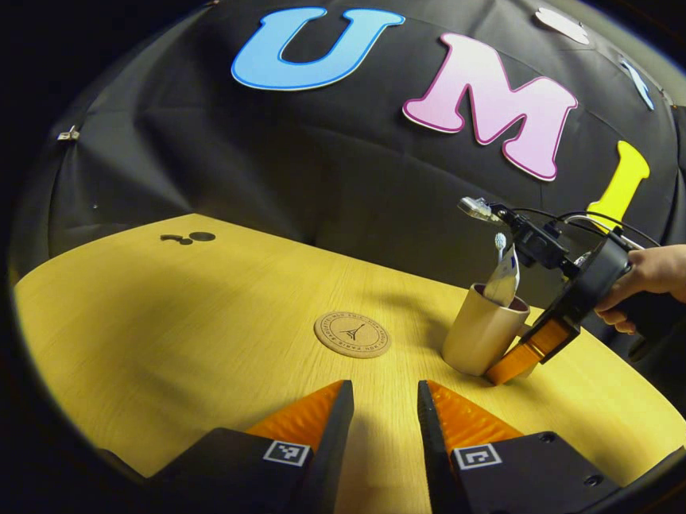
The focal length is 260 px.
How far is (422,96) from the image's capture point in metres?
0.366

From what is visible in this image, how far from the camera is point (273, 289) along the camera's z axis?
1.099 ft

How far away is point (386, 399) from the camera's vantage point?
178 mm

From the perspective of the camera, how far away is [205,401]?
0.436 feet

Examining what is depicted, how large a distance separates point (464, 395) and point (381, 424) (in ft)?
0.322

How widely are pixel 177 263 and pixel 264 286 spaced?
0.483 ft

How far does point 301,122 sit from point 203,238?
1.018 ft

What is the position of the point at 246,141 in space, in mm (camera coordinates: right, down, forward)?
(-215, -273, 458)

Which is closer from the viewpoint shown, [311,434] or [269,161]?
[311,434]

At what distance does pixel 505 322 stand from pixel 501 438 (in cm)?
18.5

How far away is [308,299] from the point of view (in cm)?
33.5

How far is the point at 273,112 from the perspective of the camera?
0.416 meters

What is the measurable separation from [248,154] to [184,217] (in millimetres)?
243

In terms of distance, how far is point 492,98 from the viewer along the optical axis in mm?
341

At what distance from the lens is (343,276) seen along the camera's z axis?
1.471 ft

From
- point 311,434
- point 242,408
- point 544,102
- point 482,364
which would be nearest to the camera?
point 311,434

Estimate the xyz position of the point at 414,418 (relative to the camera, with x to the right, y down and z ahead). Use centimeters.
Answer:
(5.0, 14.6, 15.8)

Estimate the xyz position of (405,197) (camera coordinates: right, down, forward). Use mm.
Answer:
(119, -134, 474)

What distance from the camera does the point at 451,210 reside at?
1.537 feet

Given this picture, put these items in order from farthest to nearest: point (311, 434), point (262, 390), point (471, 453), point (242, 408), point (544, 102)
1. point (544, 102)
2. point (262, 390)
3. point (242, 408)
4. point (311, 434)
5. point (471, 453)

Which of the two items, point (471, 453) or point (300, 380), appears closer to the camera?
point (471, 453)

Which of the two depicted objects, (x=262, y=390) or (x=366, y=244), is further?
(x=366, y=244)

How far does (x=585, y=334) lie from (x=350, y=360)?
2.223ft
